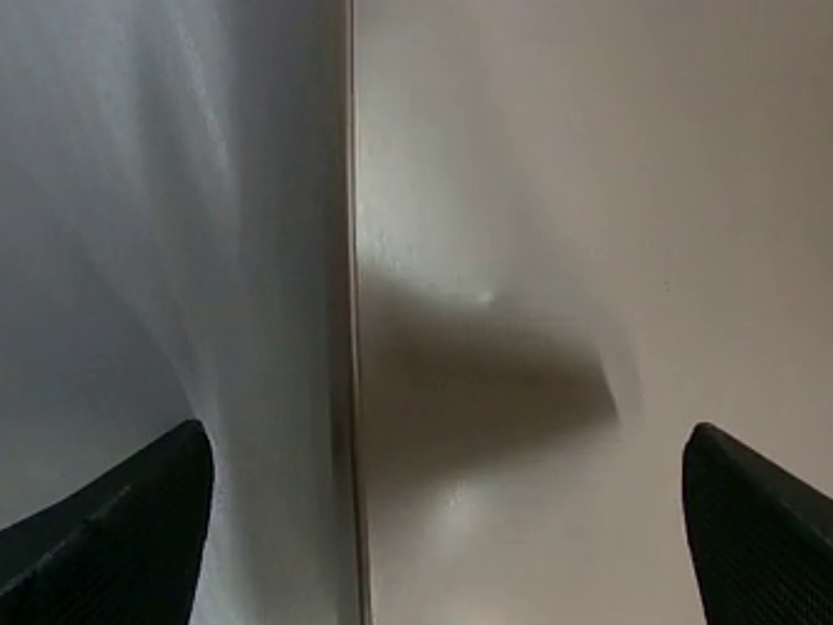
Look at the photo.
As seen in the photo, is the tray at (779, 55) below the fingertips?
No
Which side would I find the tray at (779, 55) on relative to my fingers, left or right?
Right
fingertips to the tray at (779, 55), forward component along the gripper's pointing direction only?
0.060 m
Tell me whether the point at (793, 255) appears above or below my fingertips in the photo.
Above
